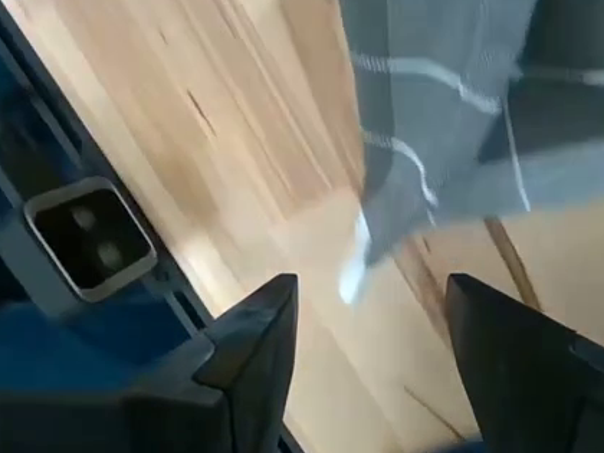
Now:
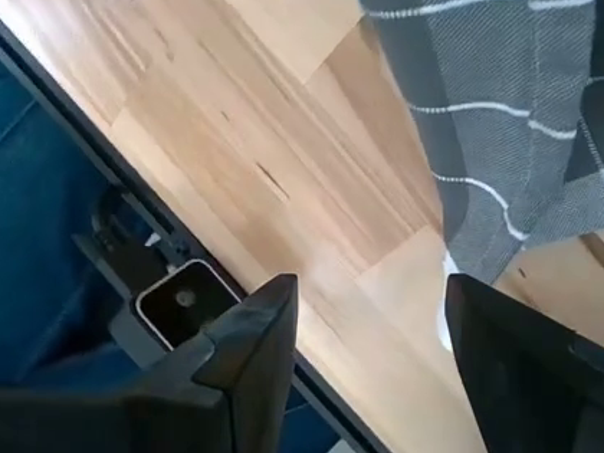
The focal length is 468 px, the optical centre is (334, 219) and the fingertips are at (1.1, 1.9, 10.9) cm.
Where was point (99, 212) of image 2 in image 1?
[0, 111]
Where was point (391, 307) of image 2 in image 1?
[300, 262]
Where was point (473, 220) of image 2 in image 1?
[392, 187]
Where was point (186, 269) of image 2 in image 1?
[92, 193]
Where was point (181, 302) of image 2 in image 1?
[80, 223]
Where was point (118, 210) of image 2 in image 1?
[21, 112]
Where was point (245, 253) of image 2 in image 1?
[159, 186]
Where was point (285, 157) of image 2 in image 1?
[219, 92]
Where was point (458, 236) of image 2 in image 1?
[374, 201]
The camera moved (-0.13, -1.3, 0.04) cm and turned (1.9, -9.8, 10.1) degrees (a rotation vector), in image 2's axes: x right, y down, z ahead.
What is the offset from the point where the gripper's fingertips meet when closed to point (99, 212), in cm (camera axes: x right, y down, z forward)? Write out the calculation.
Same point in image 1: (0, 111)
Lens distortion: small
Corrected for the turn = (0, 111) rotated by (-1.9, 9.8, -10.1) degrees = (99, 184)
Parallax in y = 184 - 212 = -28 px
Pixels from centre = 184 - 219 = -35 px
Depth = (focal length · move down - pixels from centre · move ahead) / parallax = (468 · (-1.3) - (-35) · 0.04) / (-28) = (-608.4 - (-1.4)) / (-28) = -607 / (-28) = 21.7 cm
Right of the camera = (x - centre x) · depth / focal length = (99 - 334) · 21.7 / 468 = -10.9 cm
Down from the camera = (y - centre y) · depth / focal length = (212 - 219) · 21.7 / 468 = -0.3 cm
Offset = (right, down, depth) - fingertips = (-10.9, -0.3, 21.7) - (1.1, 1.9, 10.9) = (-12.0, -2.2, 10.8) cm
If I closed now, would that point be between the fingertips? no
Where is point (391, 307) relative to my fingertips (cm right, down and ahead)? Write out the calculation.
Same point in image 1: (300, 262)
Lens distortion: small
Corrected for the turn = (300, 262) rotated by (-1.9, 9.8, -10.1) degrees = (389, 276)
Parallax in y = 276 - 307 = -31 px
Pixels from centre = 276 - 219 = 57 px
Depth = (focal length · move down - pixels from centre · move ahead) / parallax = (468 · (-1.3) - 57 · 0.04) / (-31) = (-608.4 - 2.28) / (-31) = -610.68 / (-31) = 19.7 cm
Right of the camera = (x - centre x) · depth / focal length = (391 - 334) · 19.7 / 468 = 2.4 cm
Down from the camera = (y - centre y) · depth / focal length = (307 - 219) · 19.7 / 468 = 3.7 cm
Offset = (right, down, depth) - fingertips = (2.4, 3.7, 19.7) - (1.1, 1.9, 10.9) = (1.3, 1.8, 8.8) cm
If I closed now, would that point be between the fingertips? no
